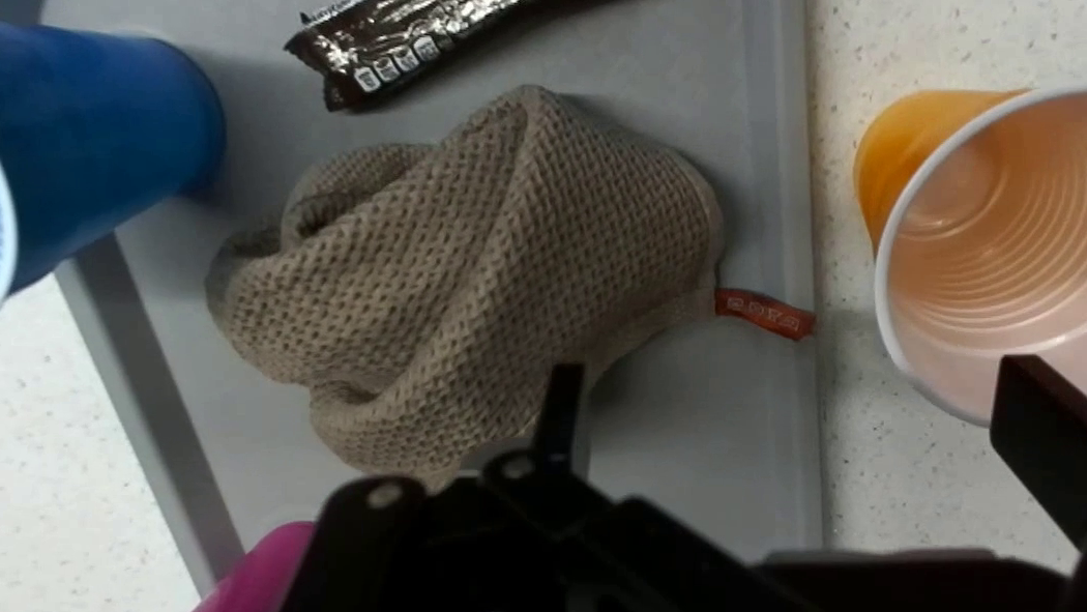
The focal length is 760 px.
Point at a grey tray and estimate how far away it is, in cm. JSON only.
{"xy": [677, 60], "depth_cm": 28.0}
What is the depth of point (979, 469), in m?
0.349
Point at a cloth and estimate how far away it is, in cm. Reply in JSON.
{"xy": [474, 259], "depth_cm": 23.9}
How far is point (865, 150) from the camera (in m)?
0.275
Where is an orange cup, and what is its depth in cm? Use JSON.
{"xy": [1059, 202], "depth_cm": 24.9}
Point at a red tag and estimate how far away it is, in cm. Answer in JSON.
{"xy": [751, 306], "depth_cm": 30.9}
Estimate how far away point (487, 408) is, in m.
0.246
